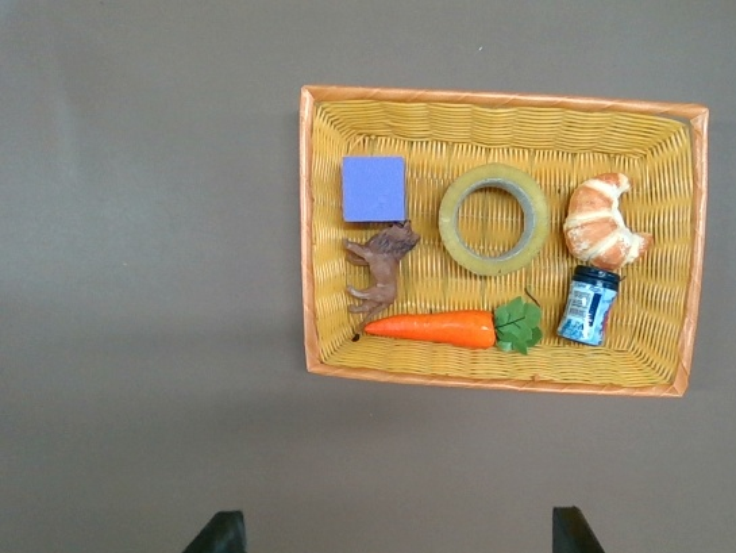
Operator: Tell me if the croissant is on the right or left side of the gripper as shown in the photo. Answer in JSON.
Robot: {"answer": "right"}
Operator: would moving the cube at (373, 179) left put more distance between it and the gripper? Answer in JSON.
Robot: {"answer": true}
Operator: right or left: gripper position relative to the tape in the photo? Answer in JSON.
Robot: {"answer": "left"}
